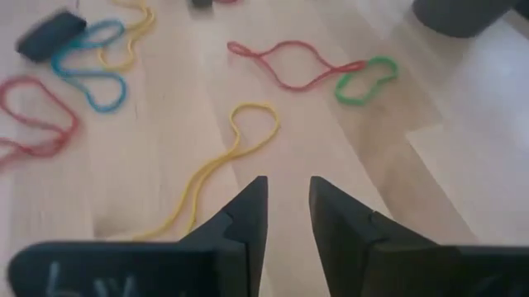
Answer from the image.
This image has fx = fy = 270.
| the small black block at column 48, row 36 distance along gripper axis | 150 mm |
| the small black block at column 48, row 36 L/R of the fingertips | left |
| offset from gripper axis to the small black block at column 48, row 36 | left: 195 mm; up: 65 mm |
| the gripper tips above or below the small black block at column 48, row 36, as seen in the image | below |
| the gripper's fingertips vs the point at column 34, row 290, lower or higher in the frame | higher |
